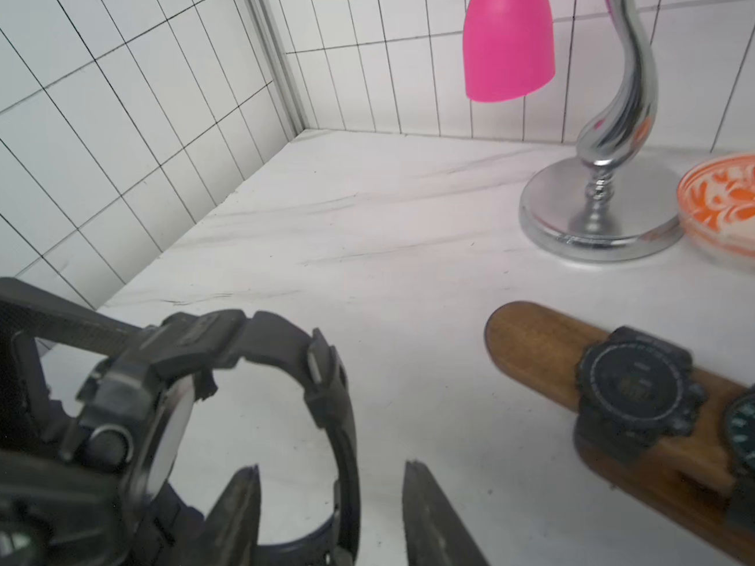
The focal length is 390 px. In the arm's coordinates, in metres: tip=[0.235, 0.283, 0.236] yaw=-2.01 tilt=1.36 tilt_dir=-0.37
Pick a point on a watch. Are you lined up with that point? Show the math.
Watch: pixel (642, 398)
Going straight down, the gripper lands at: (330, 488)
Gap right in the image ≈ 0.132 m
Gap up in the image ≈ 0.077 m
Image right, in the arm's axes = (cos(yaw), sin(yaw)) = (cos(-2.01), sin(-2.01)) = (-0.425, -0.905)
Image up, in the arm's axes = (-sin(yaw), cos(yaw)) = (0.905, -0.425)
Move = gap right * image right + gap up * image up = 0.132 * (-0.425, -0.905) + 0.077 * (0.905, -0.425) = (0.014, -0.152) m
Target = tip + move = (0.235, 0.283) + (0.014, -0.152) = (0.249, 0.131) m
Distance to move = sqrt(0.014^2 + (-0.152)^2) = 0.153 m
Lined up (within 0.02 m)? 0.153 >= 0.02, so no
